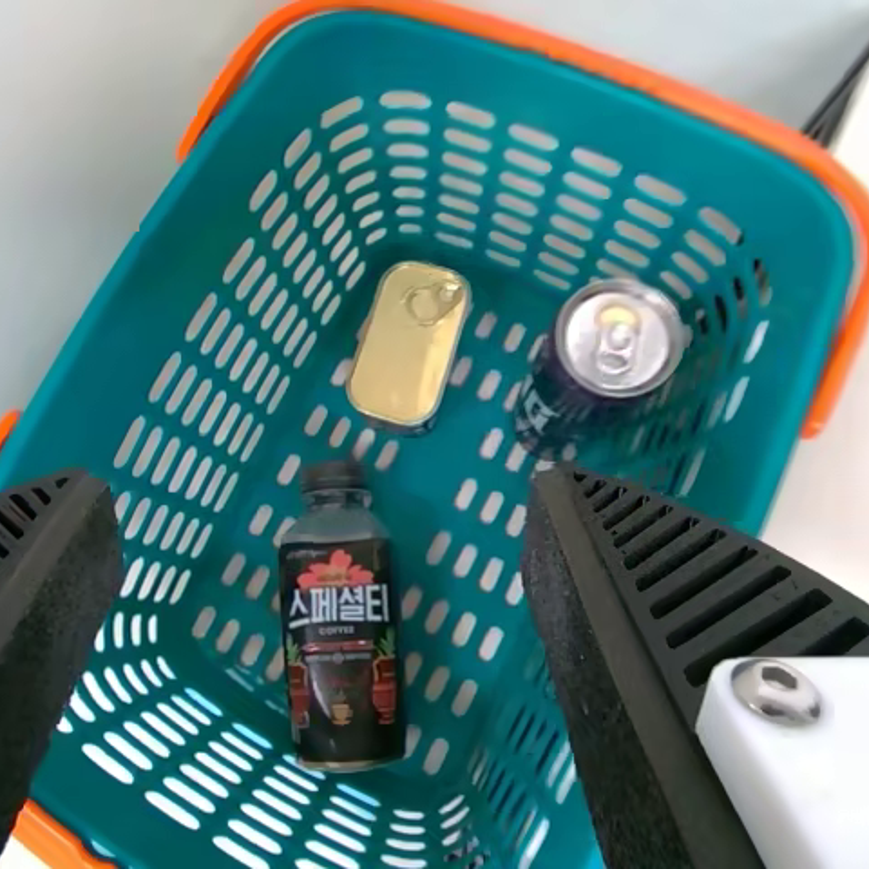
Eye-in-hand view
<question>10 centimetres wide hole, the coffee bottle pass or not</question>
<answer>Yes.</answer>
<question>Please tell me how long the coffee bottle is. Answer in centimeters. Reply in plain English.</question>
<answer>Estimated 15.8 centimetres.</answer>
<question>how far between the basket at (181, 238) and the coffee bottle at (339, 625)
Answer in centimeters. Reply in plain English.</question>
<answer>Just about 20.7 centimetres.</answer>
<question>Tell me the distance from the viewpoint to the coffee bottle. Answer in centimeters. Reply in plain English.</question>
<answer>It's about 36.8 centimetres away.</answer>
